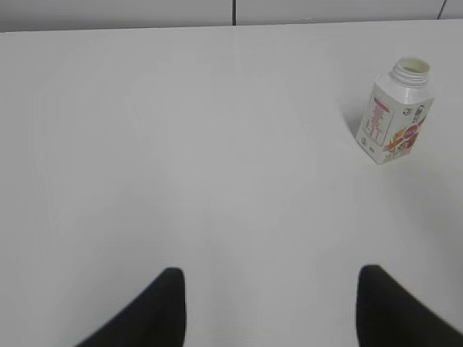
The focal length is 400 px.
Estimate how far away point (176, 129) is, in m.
0.524
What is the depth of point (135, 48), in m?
0.649
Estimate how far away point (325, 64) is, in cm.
64.8
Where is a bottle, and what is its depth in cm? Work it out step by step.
Position in the image: (400, 100)
Edge pixels: (373, 160), (418, 58)
Size in the image = sqrt((418 - 373)^2 + (160 - 58)^2) = 111 px
Physical size ≈ 12.7 cm
Distance = focal length * physical size / size in the image = 400 * 12.7 / 111 = 45.8 cm
